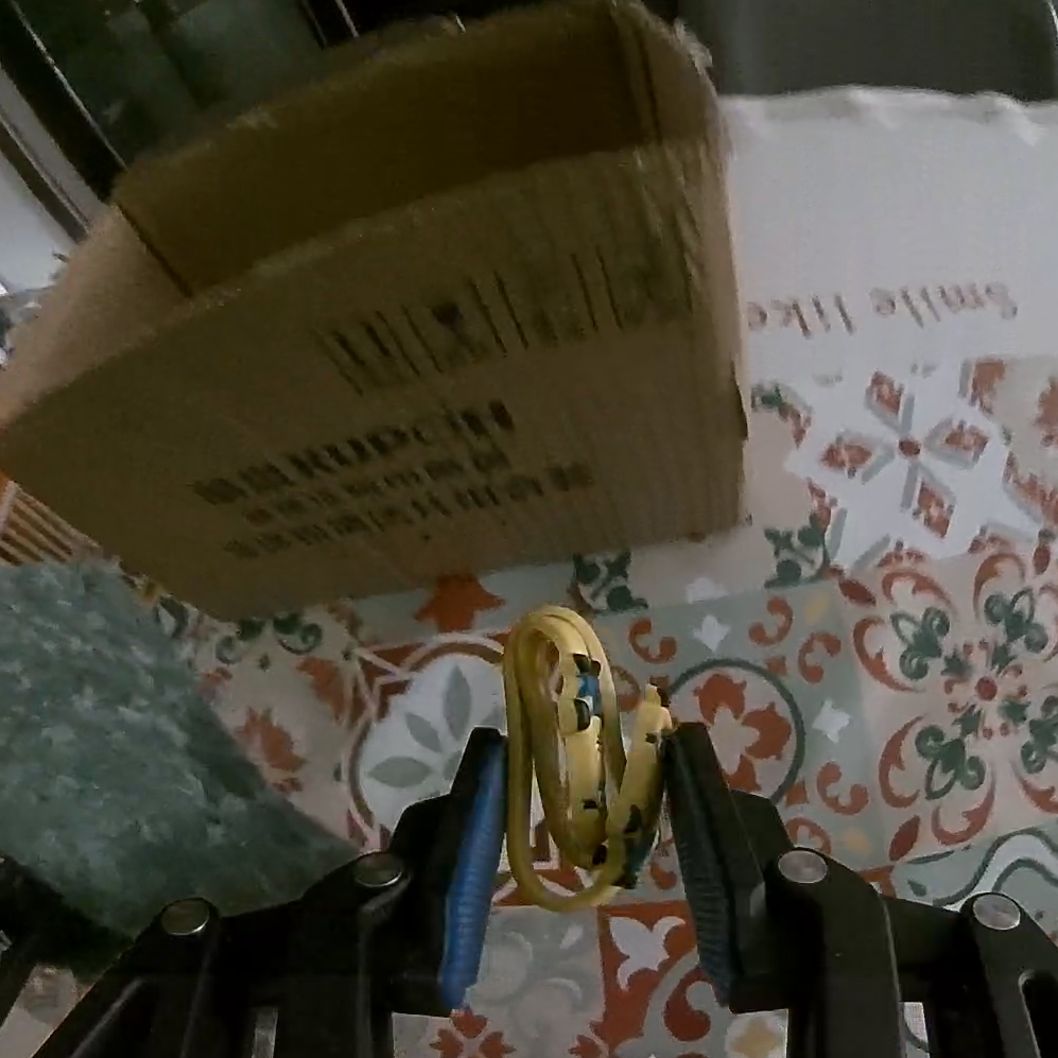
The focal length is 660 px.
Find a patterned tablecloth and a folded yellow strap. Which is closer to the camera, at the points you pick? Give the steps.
Patterned tablecloth: pixel (1055, 696), depth ~ 18.3 cm
Folded yellow strap: pixel (577, 760), depth ~ 10.7 cm
Comparison: 10.7 < 18.3
Closer: folded yellow strap
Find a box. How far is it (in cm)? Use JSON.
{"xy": [408, 378], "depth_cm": 14.9}
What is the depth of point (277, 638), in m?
0.26
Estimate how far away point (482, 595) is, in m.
0.25
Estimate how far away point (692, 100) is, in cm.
12.1
